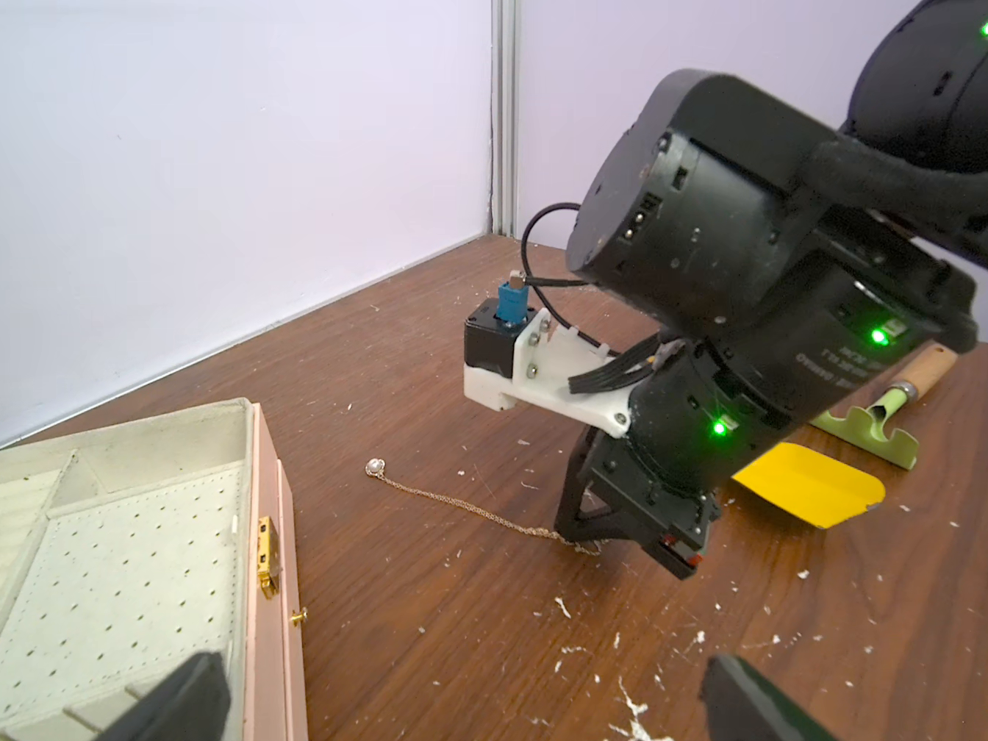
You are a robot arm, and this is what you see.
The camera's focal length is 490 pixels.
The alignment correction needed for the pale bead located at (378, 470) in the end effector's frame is 5.6 cm left and 13.4 cm down.
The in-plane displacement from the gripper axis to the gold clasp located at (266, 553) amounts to 8.6 cm left and 8.1 cm down.
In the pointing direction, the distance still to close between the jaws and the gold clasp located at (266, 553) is 10.3 cm.
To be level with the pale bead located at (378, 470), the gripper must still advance 22.8 cm.
